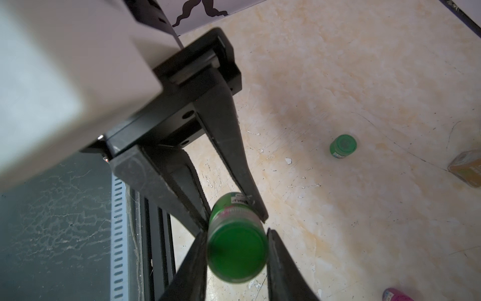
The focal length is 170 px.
Viewing this image upside down (turned, not mirrored), which side of the green jar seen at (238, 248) is the lid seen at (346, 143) on, right or left?
Answer:
left
If the green jar and the lid swapped places, would the green jar end up farther left in the picture?
Answer:
no
Comparing closeness to the camera, which of these claims is a mistake: the lid is nearer or the green jar is nearer?
Answer:
the lid is nearer
If a printer prints this photo starting from its top edge, which of the lid or the green jar gets printed first?
Answer:
the lid
